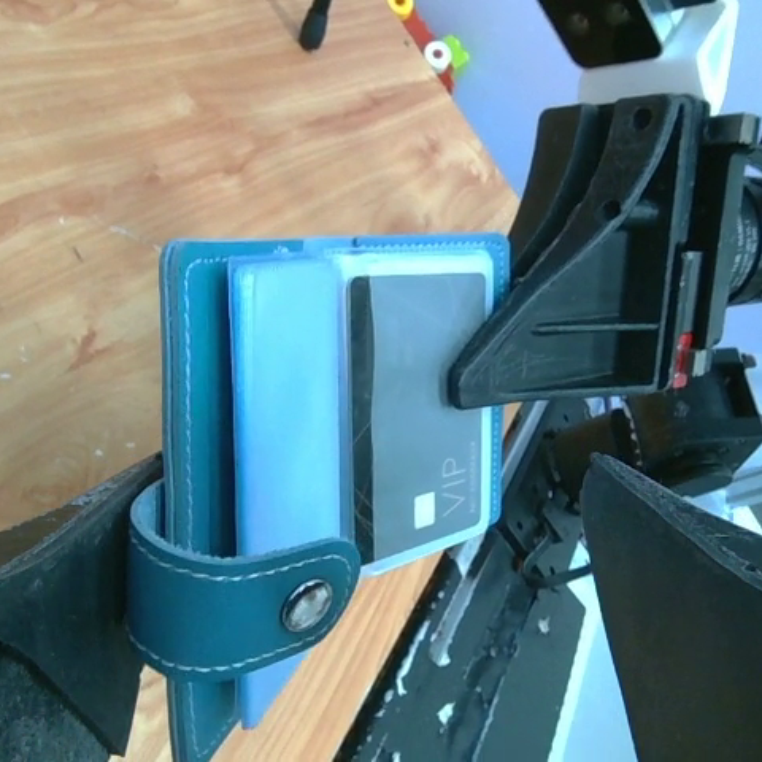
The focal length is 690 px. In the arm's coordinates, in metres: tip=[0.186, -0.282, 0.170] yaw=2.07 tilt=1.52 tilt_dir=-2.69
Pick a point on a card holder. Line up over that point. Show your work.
Card holder: at (267, 399)
Where the gripper would land: (87, 623)
Gap right in the image ~ -0.032 m (measured in the arm's xy plane; from this camera angle, the point appears right of the landing spot)
Gap up in the image ~ 0.002 m
Image right, in the arm's axes = (cos(yaw), sin(yaw)) = (cos(2.07), sin(2.07)) = (-0.479, 0.878)
Image up, in the arm's axes = (-sin(yaw), cos(yaw)) = (-0.878, -0.479)
Move = gap right * image right + gap up * image up = -0.032 * (-0.479, 0.878) + 0.002 * (-0.878, -0.479) = (0.014, -0.029) m
New position = tip + move = (0.186, -0.282) + (0.014, -0.029) = (0.200, -0.311) m
Length of the move = sqrt(0.014**2 + (-0.029)**2) = 0.032 m
Lined up before the move (within 0.02 m)? 0.032 >= 0.02, so no
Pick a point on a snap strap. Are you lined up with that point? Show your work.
Snap strap: at (245, 596)
Where the gripper would land: (87, 623)
Gap right in the image ~ -0.035 m (measured in the arm's xy plane; from this camera angle, the point appears right of the landing spot)
Gap up in the image ~ -0.038 m (measured in the arm's xy plane; from this camera angle, the point appears above the landing spot)
Image right, in the arm's axes = (cos(yaw), sin(yaw)) = (cos(2.07), sin(2.07)) = (-0.479, 0.878)
Image up, in the arm's axes = (-sin(yaw), cos(yaw)) = (-0.878, -0.479)
Move = gap right * image right + gap up * image up = -0.035 * (-0.479, 0.878) + (-0.038) * (-0.878, -0.479) = (0.050, -0.013) m
New position = tip + move = (0.186, -0.282) + (0.050, -0.013) = (0.236, -0.295) m
Length of the move = sqrt(0.050**2 + (-0.013)**2) = 0.052 m
Lined up (within 0.02 m)? 0.052 >= 0.02, so no
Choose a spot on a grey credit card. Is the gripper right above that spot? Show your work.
Grey credit card: at (421, 405)
Where the gripper would land: (87, 623)
Gap right in the image ~ 0.037 m
Gap up in the image ~ 0.045 m
Image right, in the arm's axes = (cos(yaw), sin(yaw)) = (cos(2.07), sin(2.07)) = (-0.479, 0.878)
Image up, in the arm's axes = (-sin(yaw), cos(yaw)) = (-0.878, -0.479)
Move = gap right * image right + gap up * image up = 0.037 * (-0.479, 0.878) + 0.045 * (-0.878, -0.479) = (-0.057, 0.011) m
New position = tip + move = (0.186, -0.282) + (-0.057, 0.011) = (0.129, -0.271) m
Length of the move = sqrt((-0.057)**2 + 0.011**2) = 0.058 m
Lined up (within 0.02 m)? 0.058 >= 0.02, so no
